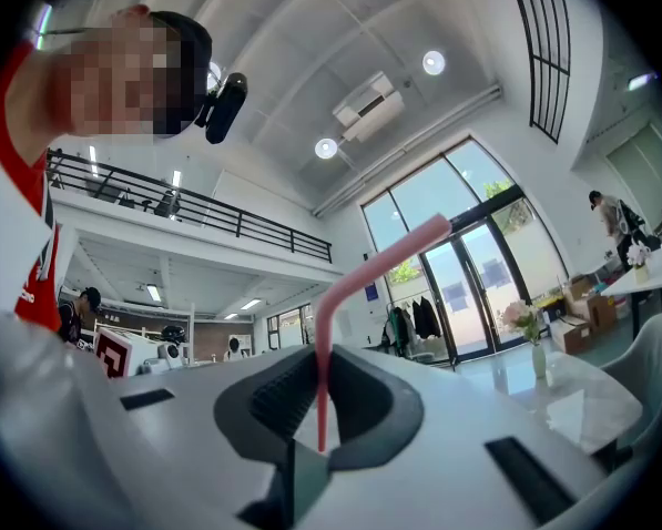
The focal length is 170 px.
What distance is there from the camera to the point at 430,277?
123.99 inches

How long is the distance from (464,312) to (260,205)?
4962mm

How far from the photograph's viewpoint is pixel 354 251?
4.267 metres

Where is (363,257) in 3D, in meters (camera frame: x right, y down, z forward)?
(0.788, -0.175, 4.053)

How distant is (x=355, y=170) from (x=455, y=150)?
265.9cm

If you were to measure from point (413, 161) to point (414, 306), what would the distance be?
3.369m

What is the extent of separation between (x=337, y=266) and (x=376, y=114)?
3.773 meters

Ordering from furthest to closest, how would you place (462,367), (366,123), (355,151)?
1. (355,151)
2. (366,123)
3. (462,367)

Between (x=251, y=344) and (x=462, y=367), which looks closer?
(x=462, y=367)

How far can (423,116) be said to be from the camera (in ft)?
10.367

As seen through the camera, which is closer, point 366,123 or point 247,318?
point 366,123

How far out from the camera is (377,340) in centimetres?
338.3

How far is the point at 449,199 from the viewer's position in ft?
10.280

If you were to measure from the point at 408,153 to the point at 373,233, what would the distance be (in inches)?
89.70

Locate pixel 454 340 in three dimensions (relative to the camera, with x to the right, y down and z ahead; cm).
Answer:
(234.8, 145.7, 264.6)

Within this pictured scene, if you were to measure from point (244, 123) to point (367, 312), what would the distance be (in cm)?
558.7

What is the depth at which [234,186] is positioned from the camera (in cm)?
341.7

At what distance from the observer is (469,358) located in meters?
2.372

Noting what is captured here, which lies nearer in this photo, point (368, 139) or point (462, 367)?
point (462, 367)

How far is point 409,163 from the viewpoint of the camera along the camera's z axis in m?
3.506

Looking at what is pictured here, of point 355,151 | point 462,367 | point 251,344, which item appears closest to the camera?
point 462,367

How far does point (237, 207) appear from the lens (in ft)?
10.633

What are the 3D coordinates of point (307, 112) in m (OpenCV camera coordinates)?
(-0.547, -3.727, 3.197)
